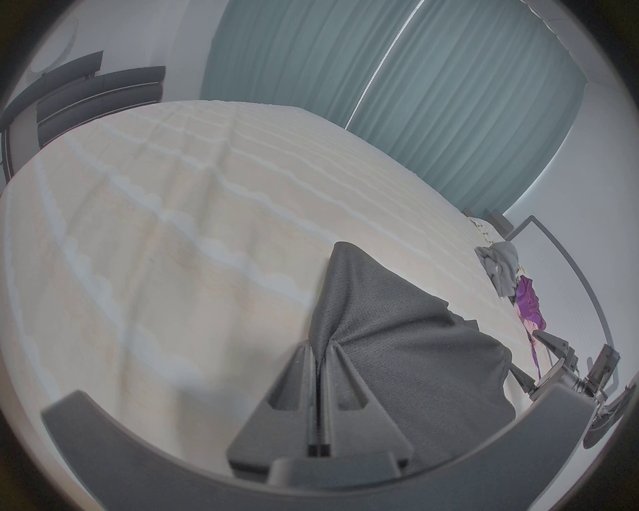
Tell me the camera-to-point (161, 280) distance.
8.2 centimeters.

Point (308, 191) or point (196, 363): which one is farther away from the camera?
Point (308, 191).

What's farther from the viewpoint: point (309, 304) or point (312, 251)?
Point (312, 251).

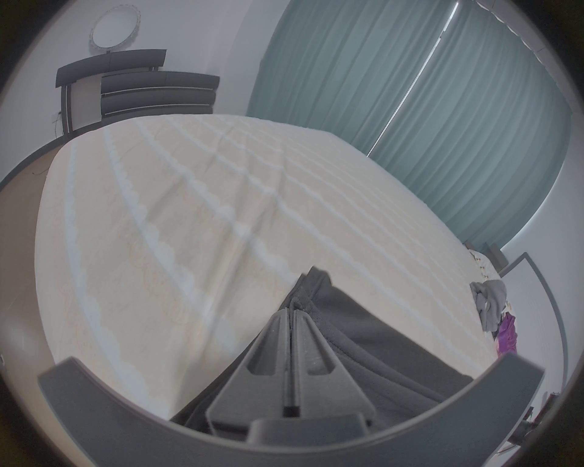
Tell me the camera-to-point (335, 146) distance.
68.9 centimeters.

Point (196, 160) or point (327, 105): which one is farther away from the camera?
Point (327, 105).

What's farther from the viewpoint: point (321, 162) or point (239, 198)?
Point (321, 162).

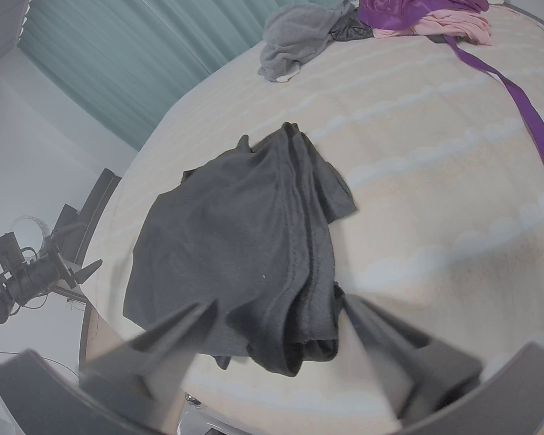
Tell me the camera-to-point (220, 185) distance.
19.6 centimeters.

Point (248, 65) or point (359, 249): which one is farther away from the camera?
Point (248, 65).

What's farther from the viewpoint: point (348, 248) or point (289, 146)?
Point (289, 146).

